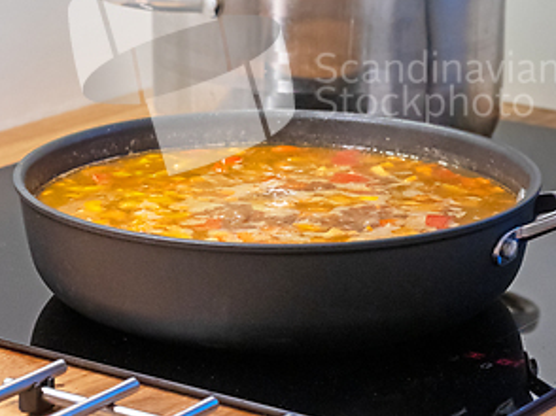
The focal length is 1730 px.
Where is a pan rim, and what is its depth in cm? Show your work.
Location: (278, 246)
Endpoints: (17, 190), (539, 190)
Size in the image = 539 - 17 = 522 px
Physical size ≈ 27.6 cm
Depth = focal length × physical size / size in the image = 1730 × 27.6 / 522 = 91.5 cm
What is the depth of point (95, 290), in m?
0.896
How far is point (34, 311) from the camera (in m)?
0.964
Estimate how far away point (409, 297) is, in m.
0.875
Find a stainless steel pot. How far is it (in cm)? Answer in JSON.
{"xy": [354, 6], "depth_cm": 119.5}
